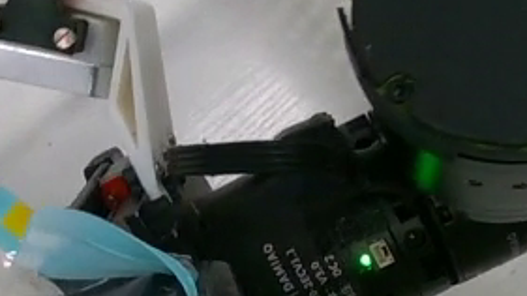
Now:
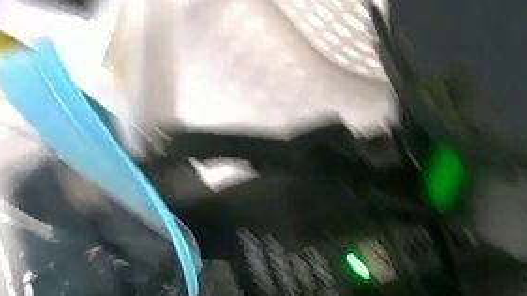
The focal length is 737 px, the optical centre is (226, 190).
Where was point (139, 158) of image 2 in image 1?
moved
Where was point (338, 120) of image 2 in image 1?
moved
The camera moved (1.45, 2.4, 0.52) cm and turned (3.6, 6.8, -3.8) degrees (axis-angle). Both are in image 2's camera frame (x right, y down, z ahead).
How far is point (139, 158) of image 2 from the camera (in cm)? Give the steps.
Match in image 1: it moved, so can't triangulate
Depth ≈ 16.8 cm
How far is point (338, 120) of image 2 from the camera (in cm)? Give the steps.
Match in image 1: it moved, so can't triangulate
Depth ≈ 18.7 cm
